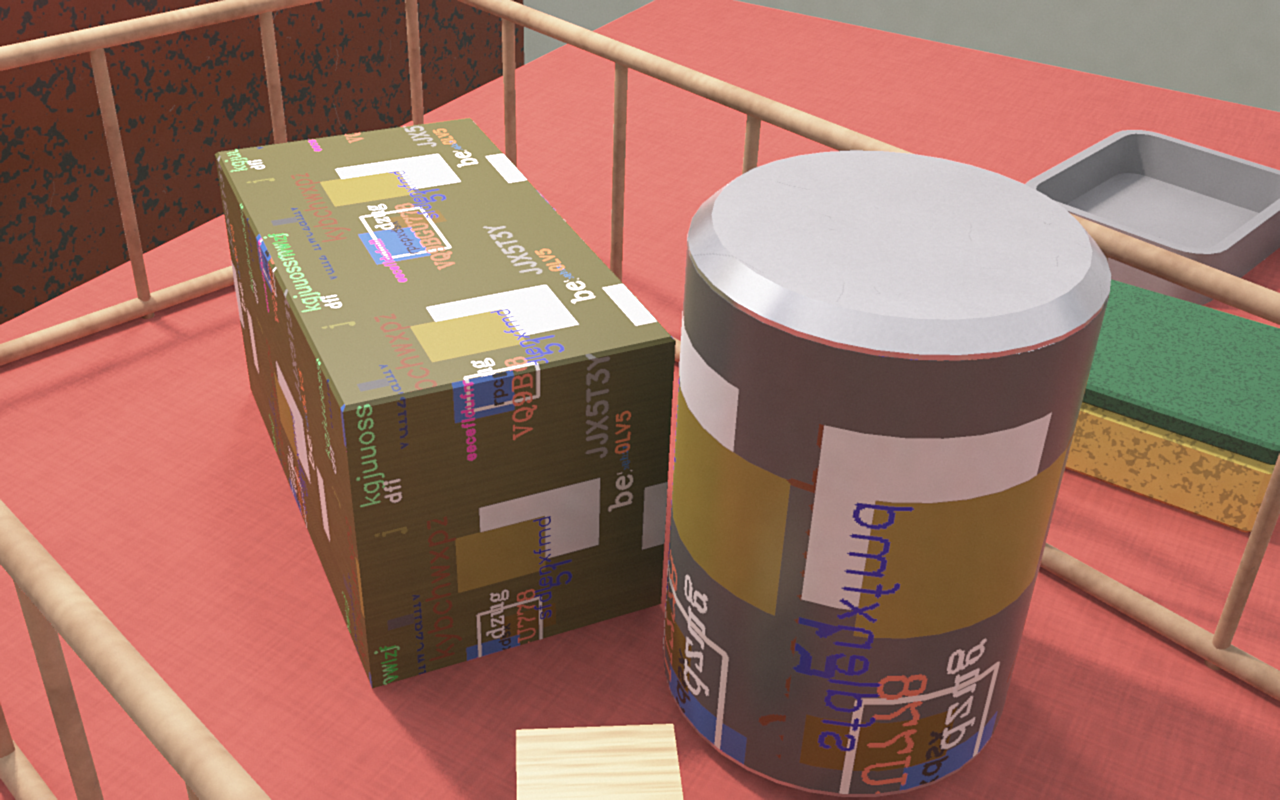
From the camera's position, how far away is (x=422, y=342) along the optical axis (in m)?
0.270

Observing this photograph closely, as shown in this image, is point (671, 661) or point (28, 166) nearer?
point (671, 661)

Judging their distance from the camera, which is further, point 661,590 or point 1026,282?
point 661,590

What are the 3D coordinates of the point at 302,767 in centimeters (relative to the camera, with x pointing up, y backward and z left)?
(-7.4, -27.2, 6.8)

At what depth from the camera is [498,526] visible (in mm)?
281

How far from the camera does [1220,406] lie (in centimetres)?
34.3

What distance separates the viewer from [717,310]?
0.226m

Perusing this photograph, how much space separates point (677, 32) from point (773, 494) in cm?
47.1

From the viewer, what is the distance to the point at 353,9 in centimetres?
66.5

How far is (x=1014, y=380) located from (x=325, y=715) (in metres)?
0.159

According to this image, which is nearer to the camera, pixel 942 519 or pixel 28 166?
pixel 942 519

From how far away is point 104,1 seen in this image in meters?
0.537

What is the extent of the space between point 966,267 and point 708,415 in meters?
0.051

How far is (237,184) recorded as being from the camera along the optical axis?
1.078 feet

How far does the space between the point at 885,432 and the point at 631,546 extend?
3.82 inches

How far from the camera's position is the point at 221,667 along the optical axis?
29.4 cm

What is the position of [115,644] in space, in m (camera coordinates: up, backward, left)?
(-0.031, -0.173, 0.067)
